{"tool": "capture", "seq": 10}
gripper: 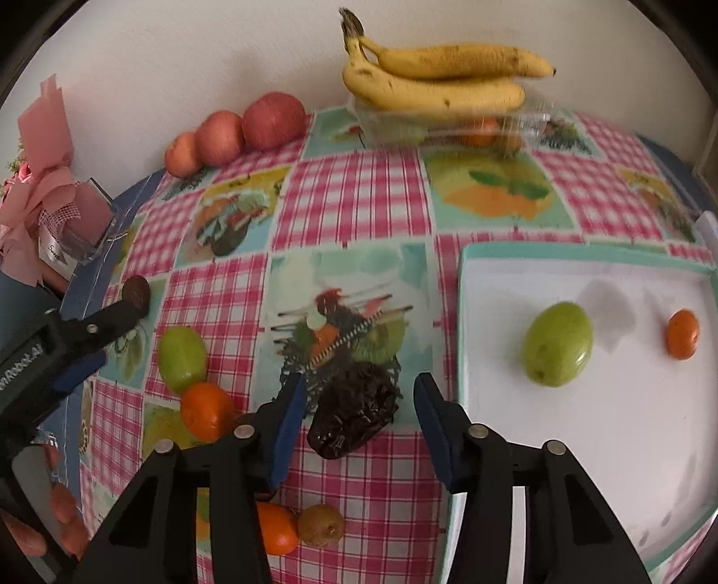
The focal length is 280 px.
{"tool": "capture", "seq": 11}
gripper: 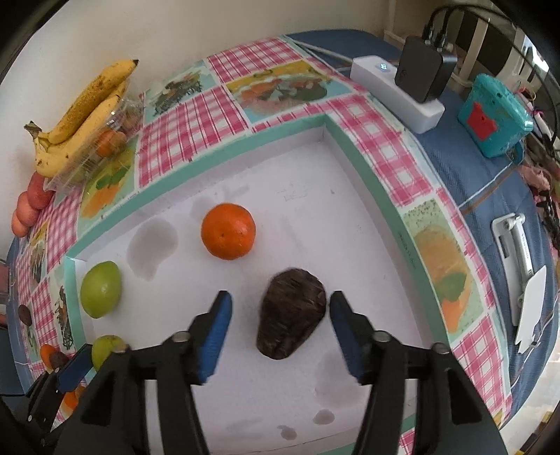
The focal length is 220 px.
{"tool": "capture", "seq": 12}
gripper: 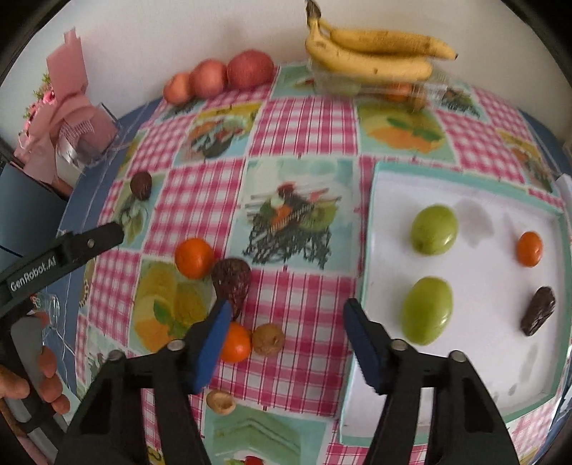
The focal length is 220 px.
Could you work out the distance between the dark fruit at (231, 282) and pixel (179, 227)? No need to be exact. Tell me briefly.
Straight line: 109 millimetres.
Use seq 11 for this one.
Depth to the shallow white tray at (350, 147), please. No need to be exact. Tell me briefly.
130 millimetres, roughly.
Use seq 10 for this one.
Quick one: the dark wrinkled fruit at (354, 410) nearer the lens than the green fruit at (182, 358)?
yes
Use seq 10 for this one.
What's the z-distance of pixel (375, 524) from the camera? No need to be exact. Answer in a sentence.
It's roughly 117 millimetres from the lens.
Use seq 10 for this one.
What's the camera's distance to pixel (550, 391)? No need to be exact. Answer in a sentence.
Its depth is about 120 millimetres.
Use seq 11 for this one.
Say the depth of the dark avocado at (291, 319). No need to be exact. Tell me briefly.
Maybe 103 millimetres.
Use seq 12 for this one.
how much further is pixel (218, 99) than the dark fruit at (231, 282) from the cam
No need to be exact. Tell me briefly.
Estimated 137 millimetres.
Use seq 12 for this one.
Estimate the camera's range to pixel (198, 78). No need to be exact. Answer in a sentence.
Its depth is about 262 millimetres.
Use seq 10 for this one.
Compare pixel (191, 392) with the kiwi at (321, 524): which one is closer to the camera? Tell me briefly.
The kiwi at (321, 524).
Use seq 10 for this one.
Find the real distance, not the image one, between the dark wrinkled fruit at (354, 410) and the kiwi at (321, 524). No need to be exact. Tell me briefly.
Approximately 64 millimetres.
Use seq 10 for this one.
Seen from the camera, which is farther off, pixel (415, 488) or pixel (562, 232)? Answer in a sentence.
Pixel (562, 232) is the more distant one.
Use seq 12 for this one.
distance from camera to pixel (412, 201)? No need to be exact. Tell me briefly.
Approximately 171 millimetres.
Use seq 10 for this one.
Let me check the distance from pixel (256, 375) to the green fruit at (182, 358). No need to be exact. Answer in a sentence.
I get 52 millimetres.
